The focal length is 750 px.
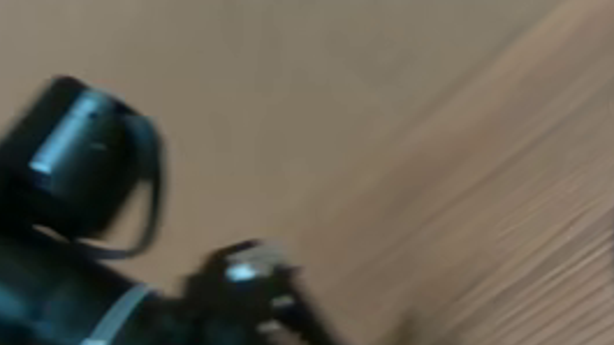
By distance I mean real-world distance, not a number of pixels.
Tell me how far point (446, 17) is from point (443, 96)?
0.237 feet

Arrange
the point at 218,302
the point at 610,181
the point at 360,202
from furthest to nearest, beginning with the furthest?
the point at 360,202, the point at 610,181, the point at 218,302

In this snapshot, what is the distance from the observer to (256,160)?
782mm

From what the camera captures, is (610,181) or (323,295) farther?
(323,295)

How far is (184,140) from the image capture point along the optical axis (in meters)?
0.787

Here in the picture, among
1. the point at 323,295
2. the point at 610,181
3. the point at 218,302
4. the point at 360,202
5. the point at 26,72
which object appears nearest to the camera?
the point at 218,302

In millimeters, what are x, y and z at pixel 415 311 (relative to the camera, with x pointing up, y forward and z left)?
(-88, 484, -70)

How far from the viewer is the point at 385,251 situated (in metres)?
0.572

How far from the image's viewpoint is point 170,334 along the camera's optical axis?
31.8 centimetres

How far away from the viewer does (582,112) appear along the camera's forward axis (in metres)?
0.462

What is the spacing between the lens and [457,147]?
579 millimetres

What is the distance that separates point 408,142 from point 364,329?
8.00 inches

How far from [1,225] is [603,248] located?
288 mm

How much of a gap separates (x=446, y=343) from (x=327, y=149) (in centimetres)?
34.3

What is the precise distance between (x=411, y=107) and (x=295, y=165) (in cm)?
14.3

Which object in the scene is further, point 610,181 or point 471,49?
point 471,49

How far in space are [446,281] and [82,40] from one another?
45.0 centimetres

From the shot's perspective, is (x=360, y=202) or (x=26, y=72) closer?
(x=360, y=202)

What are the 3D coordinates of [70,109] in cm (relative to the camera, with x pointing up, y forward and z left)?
(3.1, 37.4, 11.5)

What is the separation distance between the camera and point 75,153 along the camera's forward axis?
36.4 centimetres

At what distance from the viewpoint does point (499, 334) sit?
399 millimetres

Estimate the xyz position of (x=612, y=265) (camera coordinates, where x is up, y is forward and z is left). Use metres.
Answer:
(-0.044, 0.357, -0.147)

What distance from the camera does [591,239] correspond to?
381 mm
